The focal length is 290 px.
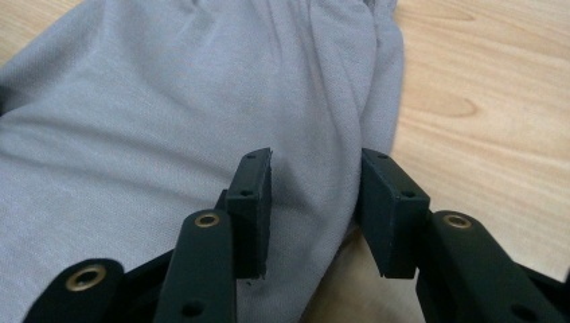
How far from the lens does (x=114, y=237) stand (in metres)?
0.092

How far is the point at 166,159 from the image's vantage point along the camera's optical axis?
0.105 meters

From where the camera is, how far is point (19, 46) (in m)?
0.163

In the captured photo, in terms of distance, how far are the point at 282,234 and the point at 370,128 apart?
52mm

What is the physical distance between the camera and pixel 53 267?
0.090 meters

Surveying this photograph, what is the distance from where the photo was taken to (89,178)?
0.103 metres

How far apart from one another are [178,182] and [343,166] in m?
0.057

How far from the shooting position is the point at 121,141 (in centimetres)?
11.2

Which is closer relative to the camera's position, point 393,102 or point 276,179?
point 276,179

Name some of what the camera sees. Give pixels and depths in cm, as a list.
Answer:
- cloth (316, 182): 9.8 cm

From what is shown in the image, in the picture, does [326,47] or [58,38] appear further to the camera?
[58,38]

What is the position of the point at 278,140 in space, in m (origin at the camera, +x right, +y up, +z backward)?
(-0.002, 0.008, -0.109)

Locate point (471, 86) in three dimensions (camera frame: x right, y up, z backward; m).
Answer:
(0.088, 0.036, -0.136)

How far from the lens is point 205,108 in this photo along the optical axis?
121mm

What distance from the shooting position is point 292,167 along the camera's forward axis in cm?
10.1

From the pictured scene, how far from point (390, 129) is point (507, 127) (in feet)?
0.179

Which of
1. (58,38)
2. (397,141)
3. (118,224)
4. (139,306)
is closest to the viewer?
(139,306)

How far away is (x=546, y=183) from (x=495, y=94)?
0.045 meters
